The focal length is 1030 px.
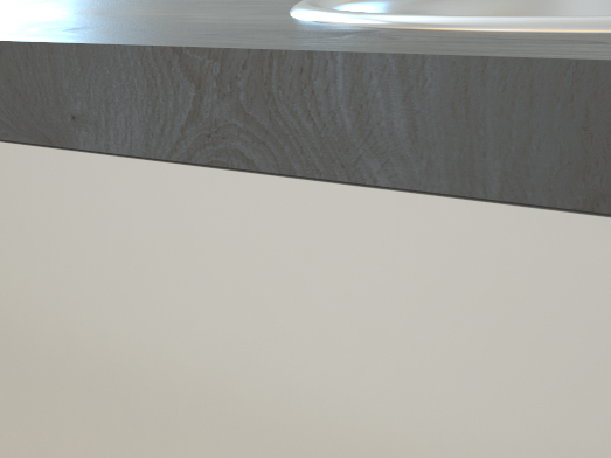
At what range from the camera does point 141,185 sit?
0.38m

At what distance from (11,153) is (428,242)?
0.20m

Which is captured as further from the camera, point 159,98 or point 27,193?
point 27,193

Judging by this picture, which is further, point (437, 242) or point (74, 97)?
point (74, 97)

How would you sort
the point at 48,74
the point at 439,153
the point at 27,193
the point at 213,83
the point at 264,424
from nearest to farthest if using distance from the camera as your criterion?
the point at 439,153 → the point at 213,83 → the point at 264,424 → the point at 48,74 → the point at 27,193

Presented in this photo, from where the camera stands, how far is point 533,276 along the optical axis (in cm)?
28

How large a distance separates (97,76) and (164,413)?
0.13 meters

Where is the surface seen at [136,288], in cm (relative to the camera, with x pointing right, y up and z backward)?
(-6, -2, -40)

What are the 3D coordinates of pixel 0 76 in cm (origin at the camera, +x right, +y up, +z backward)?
(-12, 6, -42)

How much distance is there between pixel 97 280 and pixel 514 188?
0.63ft

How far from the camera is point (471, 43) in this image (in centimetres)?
31

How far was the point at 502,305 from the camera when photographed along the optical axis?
293 mm

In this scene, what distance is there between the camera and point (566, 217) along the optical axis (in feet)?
0.90

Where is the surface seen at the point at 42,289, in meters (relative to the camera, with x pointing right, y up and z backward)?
(-0.11, -0.02, -0.43)

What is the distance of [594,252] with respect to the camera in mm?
270

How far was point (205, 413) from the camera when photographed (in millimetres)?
387

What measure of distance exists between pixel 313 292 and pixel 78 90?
0.41ft

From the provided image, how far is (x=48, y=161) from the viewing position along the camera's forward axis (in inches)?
16.2

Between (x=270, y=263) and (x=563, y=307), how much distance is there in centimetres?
11

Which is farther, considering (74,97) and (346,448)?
(74,97)

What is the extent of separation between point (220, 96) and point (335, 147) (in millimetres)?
49

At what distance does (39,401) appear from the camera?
456mm

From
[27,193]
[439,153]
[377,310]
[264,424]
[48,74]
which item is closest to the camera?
[439,153]
